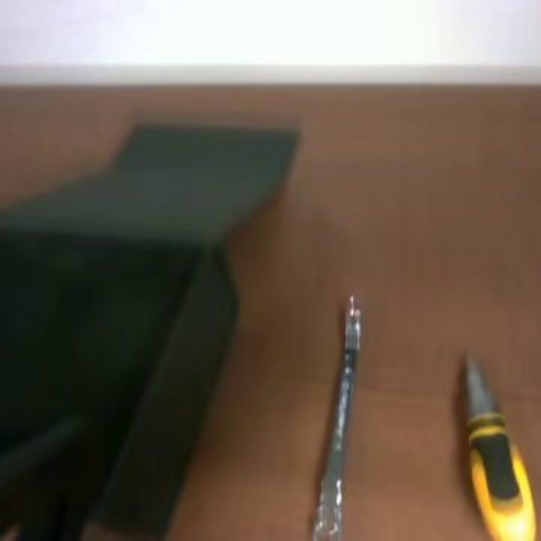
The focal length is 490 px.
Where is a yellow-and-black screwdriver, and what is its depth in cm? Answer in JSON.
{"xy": [498, 474], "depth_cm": 27.5}
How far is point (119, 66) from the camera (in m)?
0.634
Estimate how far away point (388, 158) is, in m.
0.498
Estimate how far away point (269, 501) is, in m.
0.301
